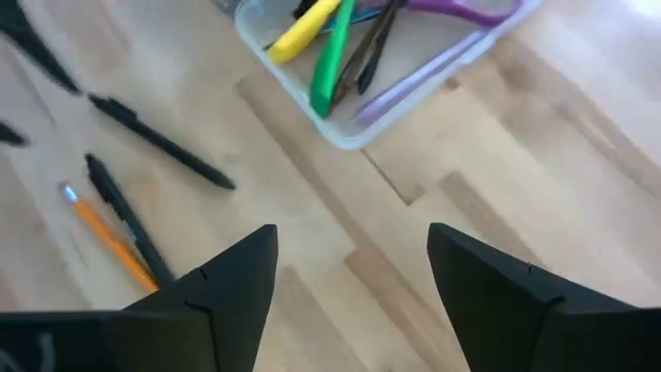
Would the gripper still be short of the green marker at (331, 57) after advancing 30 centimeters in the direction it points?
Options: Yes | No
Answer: No
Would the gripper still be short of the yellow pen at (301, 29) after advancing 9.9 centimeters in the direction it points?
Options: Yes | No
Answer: Yes
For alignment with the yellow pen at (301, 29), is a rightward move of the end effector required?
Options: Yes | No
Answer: No
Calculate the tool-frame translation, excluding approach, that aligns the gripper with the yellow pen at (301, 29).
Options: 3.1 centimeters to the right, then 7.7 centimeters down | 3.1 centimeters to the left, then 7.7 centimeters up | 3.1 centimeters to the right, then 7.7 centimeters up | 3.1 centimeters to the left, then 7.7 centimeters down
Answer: 3.1 centimeters to the left, then 7.7 centimeters up
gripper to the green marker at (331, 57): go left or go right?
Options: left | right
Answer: left
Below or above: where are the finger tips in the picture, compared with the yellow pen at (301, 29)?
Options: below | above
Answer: below
